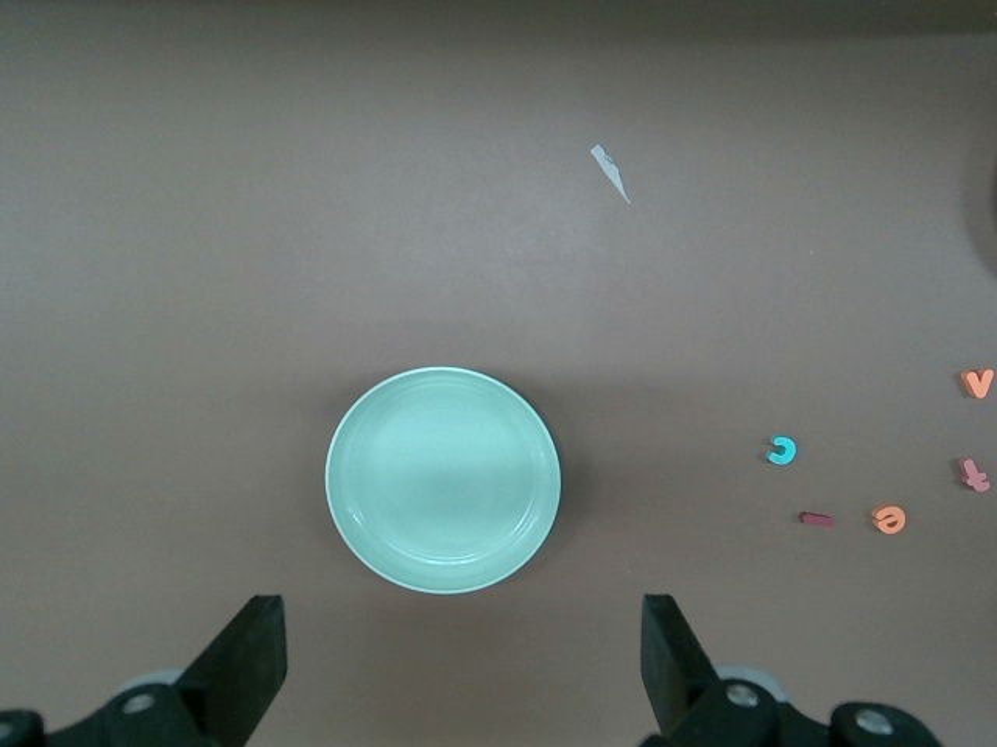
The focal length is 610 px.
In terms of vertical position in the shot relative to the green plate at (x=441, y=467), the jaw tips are further down.
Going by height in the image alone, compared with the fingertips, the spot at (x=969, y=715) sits lower.
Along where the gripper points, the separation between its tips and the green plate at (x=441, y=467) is 35.8cm.
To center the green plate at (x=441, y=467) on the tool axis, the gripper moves 4.4cm to the left and 4.5cm down.
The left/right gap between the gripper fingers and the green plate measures 4.4cm to the left.
